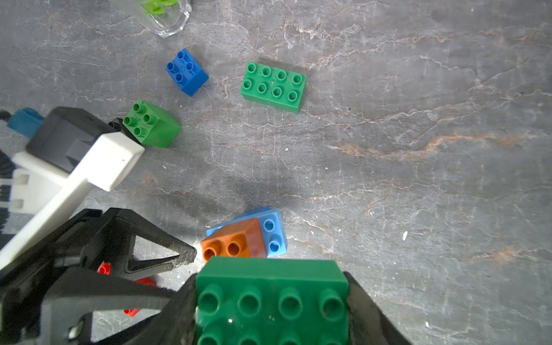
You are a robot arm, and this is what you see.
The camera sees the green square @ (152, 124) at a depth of 19.5 centimeters.
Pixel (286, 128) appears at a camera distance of 21.6 centimeters.
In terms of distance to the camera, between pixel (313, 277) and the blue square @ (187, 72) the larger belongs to the blue square @ (187, 72).
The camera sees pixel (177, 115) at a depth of 23.3 centimeters.
